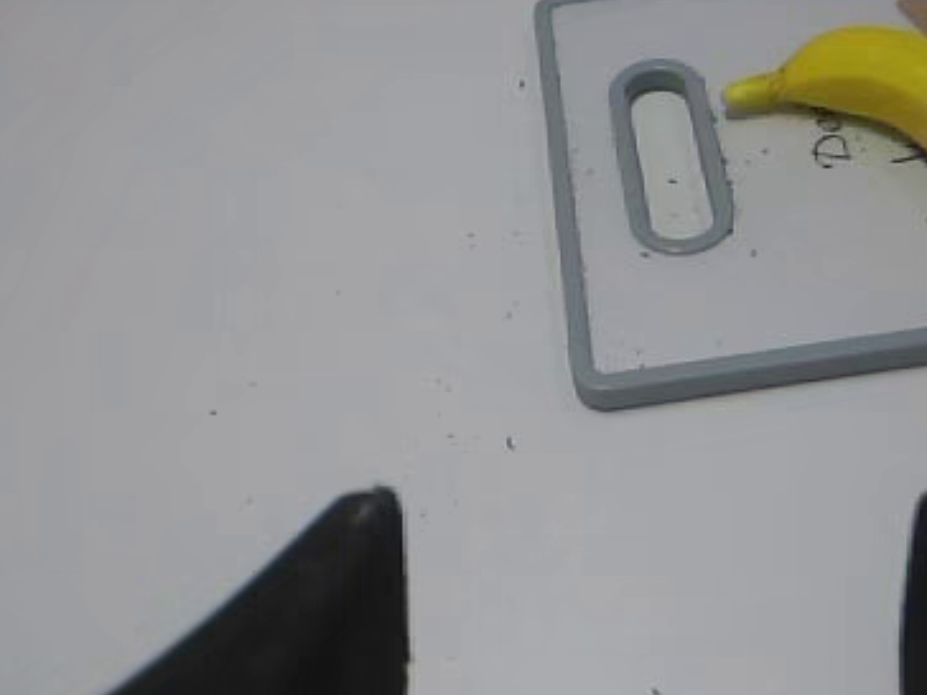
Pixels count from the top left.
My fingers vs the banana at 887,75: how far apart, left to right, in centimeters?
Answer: 9.3 right
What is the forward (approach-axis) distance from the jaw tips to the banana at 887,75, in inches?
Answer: 14.7
